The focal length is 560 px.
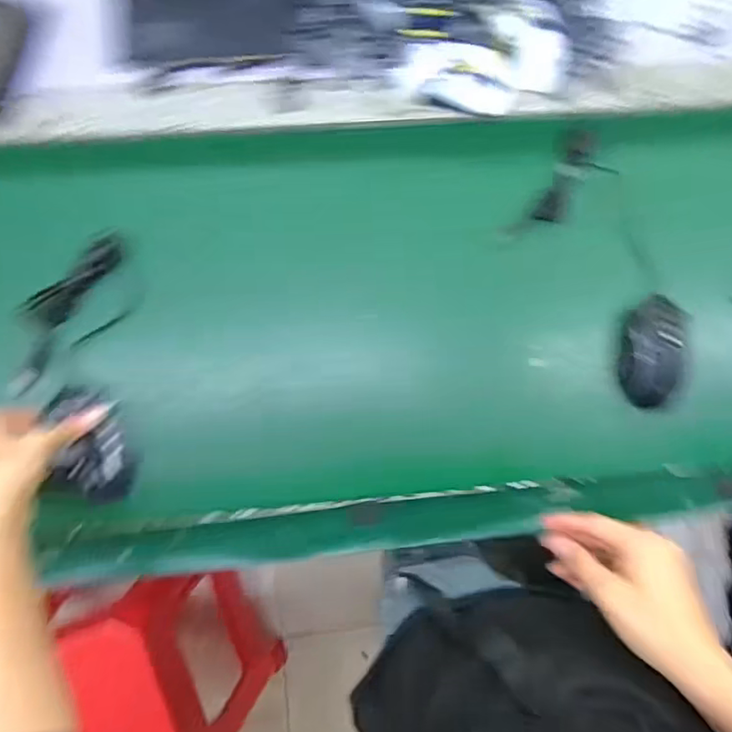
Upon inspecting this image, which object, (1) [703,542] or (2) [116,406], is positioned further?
(1) [703,542]

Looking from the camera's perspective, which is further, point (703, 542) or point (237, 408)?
point (703, 542)

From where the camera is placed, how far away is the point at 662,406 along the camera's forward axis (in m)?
0.584

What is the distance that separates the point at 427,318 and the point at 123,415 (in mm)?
322

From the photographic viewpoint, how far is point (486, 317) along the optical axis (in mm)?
586

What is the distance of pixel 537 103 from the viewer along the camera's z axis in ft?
1.939

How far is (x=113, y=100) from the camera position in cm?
59.8

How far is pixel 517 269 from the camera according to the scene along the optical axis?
0.578m

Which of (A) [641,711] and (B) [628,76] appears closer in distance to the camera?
(A) [641,711]

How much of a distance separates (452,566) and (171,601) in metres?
0.538

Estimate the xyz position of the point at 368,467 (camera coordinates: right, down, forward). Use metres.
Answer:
(0.004, 0.104, 0.582)

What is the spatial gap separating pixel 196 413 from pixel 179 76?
358 mm

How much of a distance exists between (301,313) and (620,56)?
45.6cm

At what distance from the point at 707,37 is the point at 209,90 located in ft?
1.822

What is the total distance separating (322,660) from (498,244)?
1.095 metres

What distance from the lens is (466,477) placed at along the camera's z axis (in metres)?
0.592

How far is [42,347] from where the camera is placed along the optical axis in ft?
1.912

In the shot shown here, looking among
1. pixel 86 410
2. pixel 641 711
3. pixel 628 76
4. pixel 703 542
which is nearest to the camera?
pixel 641 711

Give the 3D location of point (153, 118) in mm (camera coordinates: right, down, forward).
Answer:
(-226, -266, 609)

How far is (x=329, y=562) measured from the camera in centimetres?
133.6

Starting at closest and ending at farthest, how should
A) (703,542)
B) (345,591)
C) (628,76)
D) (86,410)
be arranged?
(86,410), (628,76), (703,542), (345,591)

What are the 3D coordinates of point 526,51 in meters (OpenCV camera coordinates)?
(0.171, -0.334, 0.579)

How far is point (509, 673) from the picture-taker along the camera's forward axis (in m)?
0.375
